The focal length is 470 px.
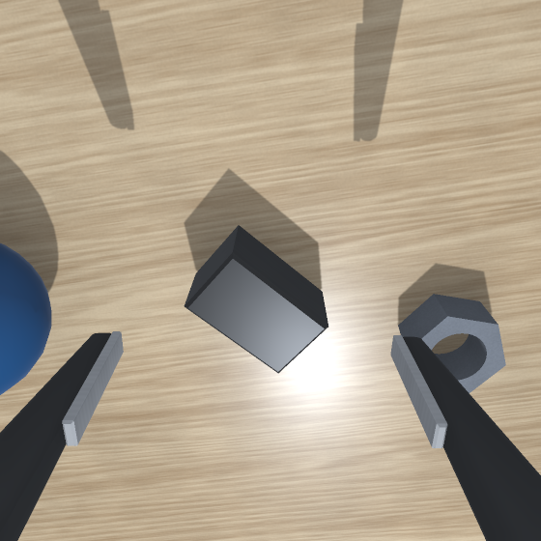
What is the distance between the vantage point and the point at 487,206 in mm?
166

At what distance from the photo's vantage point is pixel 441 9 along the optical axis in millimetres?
140

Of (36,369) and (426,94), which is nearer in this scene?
(426,94)

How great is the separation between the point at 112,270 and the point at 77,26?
8.2 centimetres

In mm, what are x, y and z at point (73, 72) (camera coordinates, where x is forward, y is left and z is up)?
(149, 62, 62)

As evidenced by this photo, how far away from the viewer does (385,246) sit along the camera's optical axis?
17.3 cm

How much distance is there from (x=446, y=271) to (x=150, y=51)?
12.7cm

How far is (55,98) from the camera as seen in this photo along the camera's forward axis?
0.153 metres

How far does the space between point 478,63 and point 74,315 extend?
168 mm

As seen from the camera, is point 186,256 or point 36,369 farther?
point 36,369

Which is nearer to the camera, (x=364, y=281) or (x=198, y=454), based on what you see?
(x=364, y=281)

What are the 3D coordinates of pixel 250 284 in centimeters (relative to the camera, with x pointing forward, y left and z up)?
(15.0, 0.6, -0.4)

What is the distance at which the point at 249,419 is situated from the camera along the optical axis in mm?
209

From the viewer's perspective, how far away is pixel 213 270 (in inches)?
6.01

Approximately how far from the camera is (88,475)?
0.225 m

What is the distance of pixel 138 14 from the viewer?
0.466ft

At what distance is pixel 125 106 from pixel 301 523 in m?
0.207
